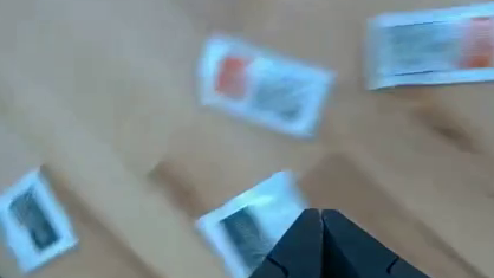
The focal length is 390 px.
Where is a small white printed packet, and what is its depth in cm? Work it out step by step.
Position in the image: (23, 214)
Edge pixels: (7, 190), (52, 258)
Span in the image = √((52 - 7)² + (258 - 190)²) = 82 px
True span ≈ 5.2 cm
Depth = focal length × true span / span in the image = 390 × 5.2 / 82 = 24.7 cm
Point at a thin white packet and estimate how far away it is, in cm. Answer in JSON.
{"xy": [242, 228], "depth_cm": 21.3}
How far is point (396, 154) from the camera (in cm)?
18.7
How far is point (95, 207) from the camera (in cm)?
22.9
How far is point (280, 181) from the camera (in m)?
0.203
